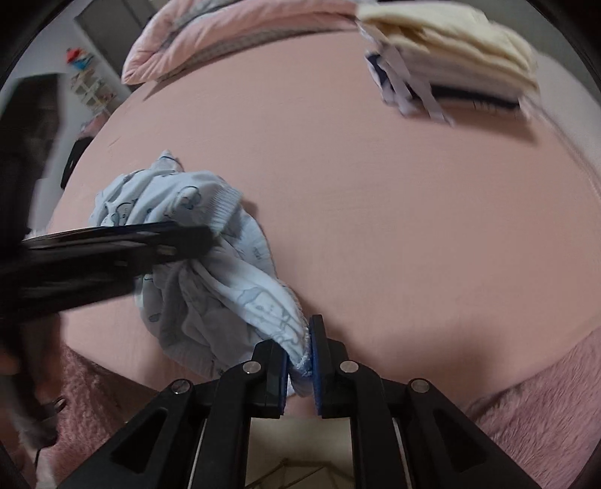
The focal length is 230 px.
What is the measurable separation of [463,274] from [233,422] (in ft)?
0.538

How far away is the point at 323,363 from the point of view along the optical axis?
81 mm

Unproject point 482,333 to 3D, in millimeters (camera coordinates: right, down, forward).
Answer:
(127, 51, 117)

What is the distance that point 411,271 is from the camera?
15.0 centimetres

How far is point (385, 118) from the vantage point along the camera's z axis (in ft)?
0.688

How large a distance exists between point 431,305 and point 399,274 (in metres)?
0.032

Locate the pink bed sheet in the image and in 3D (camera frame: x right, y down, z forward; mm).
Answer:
(376, 226), at (58, -25, 169)

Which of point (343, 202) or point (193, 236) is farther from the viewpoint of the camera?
point (343, 202)

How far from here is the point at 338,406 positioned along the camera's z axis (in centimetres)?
6.5

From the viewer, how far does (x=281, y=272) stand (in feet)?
0.580

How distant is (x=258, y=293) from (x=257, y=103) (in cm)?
30.3

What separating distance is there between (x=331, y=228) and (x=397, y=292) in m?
0.070

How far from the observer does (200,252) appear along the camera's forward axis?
123 millimetres

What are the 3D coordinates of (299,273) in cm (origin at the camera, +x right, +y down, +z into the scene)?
(0.0, 1.1, 17.3)

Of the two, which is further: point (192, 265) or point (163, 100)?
point (163, 100)

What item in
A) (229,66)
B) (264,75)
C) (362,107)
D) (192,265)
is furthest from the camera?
(229,66)

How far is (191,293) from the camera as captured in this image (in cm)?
12.8

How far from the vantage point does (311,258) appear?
174 millimetres

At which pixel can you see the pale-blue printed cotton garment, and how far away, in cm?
(195, 263), 12.7 cm
